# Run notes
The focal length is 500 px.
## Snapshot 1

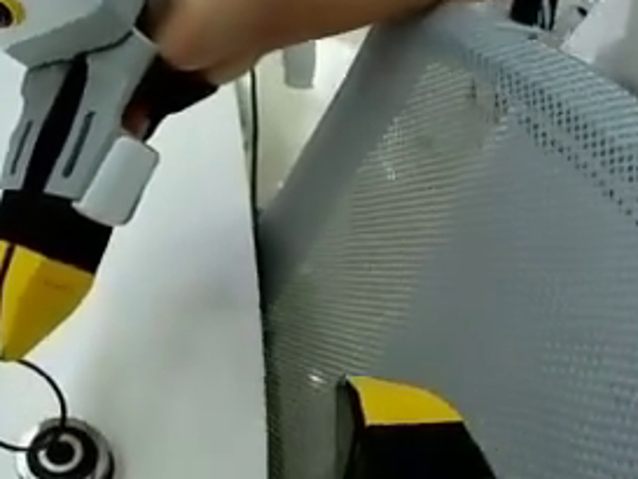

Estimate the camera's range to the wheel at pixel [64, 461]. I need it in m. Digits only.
0.175
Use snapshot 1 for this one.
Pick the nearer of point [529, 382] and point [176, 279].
point [529, 382]
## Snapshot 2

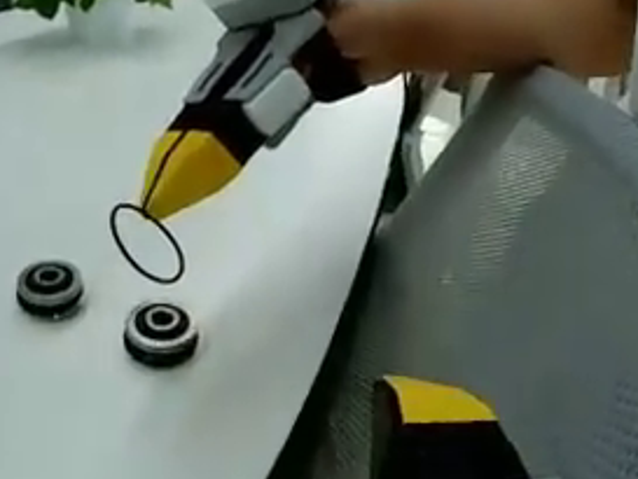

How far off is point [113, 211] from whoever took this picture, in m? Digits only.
0.357
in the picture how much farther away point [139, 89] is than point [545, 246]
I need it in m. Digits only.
0.393
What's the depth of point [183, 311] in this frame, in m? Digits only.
0.279
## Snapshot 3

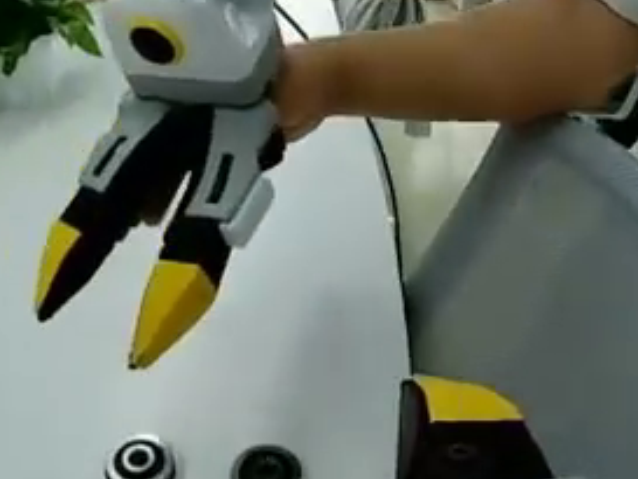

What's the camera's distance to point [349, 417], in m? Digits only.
0.327
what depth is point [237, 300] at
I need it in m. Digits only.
0.412
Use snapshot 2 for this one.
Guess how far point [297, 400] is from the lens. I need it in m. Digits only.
0.267
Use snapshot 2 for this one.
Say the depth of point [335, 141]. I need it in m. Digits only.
0.583
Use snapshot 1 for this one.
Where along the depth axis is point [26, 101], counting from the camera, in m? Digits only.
0.185
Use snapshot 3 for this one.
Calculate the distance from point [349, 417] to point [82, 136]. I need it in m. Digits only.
0.567
